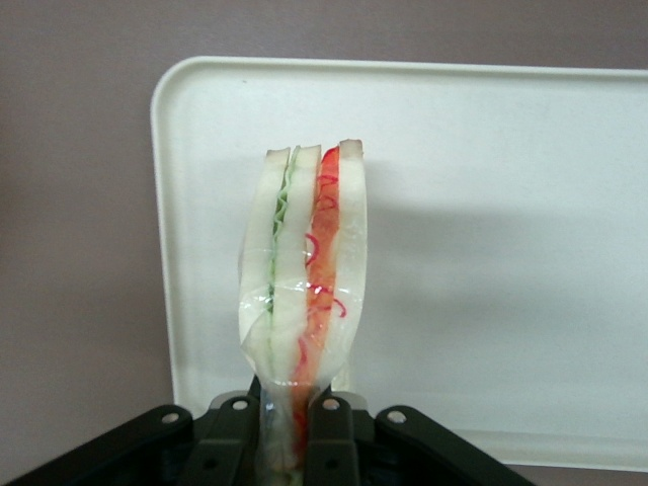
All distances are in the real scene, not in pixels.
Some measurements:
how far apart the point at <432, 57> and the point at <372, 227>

0.106 metres

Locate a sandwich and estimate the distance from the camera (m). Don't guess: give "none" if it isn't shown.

<302, 274>, 0.150 metres

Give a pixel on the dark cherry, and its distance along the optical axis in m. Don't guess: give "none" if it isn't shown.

none

